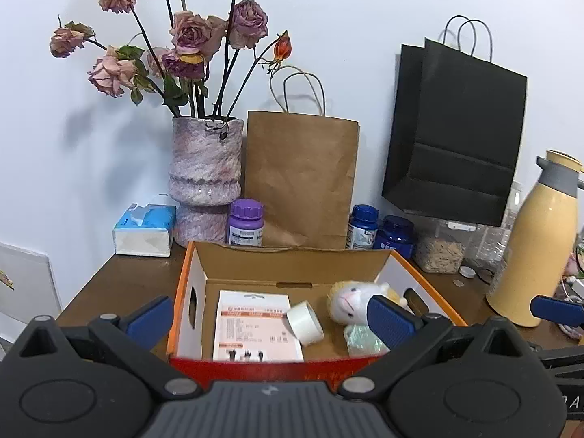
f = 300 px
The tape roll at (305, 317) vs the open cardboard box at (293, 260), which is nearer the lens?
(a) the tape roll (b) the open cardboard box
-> a
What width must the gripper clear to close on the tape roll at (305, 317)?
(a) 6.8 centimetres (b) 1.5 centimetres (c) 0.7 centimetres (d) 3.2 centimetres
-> d
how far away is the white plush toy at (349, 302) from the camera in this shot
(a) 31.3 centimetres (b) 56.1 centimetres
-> a
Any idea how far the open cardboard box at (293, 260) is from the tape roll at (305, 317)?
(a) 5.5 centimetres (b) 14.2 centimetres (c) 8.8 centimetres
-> b
